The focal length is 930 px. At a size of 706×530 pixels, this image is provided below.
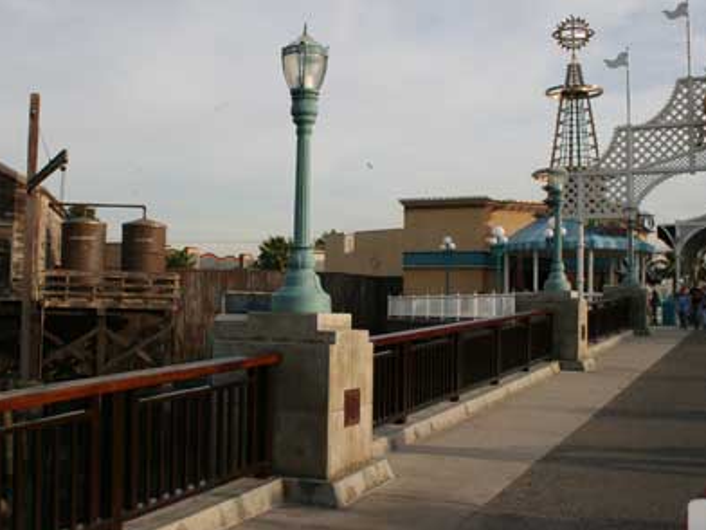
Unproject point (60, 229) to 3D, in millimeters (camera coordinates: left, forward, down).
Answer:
(12021, 37665, -1439)

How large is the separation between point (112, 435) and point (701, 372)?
13032 millimetres

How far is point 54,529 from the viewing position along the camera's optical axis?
4875 millimetres

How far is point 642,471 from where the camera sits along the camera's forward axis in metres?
7.94

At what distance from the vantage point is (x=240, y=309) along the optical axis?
29407 millimetres

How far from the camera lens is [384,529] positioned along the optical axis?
6.09 metres

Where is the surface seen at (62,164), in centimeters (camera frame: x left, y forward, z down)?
(907, 2856, -312)

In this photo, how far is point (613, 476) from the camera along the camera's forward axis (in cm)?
773

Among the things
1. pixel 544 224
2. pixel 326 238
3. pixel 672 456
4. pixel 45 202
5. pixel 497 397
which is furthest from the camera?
pixel 326 238

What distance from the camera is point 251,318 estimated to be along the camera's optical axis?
6.91 metres

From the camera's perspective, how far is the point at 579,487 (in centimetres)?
732

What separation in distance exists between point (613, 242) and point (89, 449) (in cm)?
3965

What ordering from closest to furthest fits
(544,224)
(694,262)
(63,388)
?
(63,388), (544,224), (694,262)

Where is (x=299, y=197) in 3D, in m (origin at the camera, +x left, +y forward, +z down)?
(0.40, 6.97, -0.51)

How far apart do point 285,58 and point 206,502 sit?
129 inches

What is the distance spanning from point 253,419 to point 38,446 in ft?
7.00

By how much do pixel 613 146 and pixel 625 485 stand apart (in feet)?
62.3

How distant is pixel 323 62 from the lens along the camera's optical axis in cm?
700

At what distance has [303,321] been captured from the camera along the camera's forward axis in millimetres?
6779

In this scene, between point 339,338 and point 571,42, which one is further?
point 571,42

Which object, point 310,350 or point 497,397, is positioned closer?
point 310,350

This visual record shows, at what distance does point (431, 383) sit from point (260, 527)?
472 cm

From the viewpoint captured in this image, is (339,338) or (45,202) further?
(45,202)
